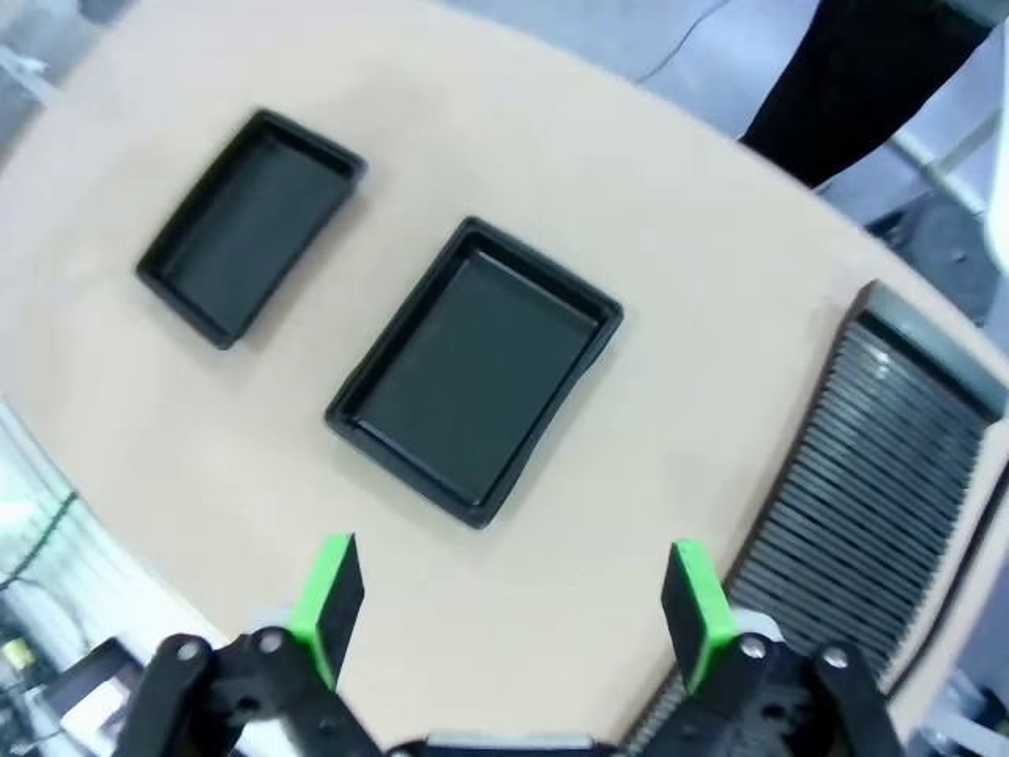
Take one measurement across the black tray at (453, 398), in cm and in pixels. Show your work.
Physical size ≈ 18.6 cm
Edges: (401, 477), (544, 257)
Size in the image = √((544 - 401)² + (477 - 257)²) = 262 px
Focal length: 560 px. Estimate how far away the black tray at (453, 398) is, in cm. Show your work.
Depth = focal length × physical size / size in the image = 560 × 18.6 / 262 = 39.8 cm
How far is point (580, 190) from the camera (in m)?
0.439
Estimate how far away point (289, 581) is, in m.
0.398
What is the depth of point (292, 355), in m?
0.425
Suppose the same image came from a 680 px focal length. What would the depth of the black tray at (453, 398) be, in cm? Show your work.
Depth = focal length × physical size / size in the image = 680 × 18.6 / 262 = 48.3 cm
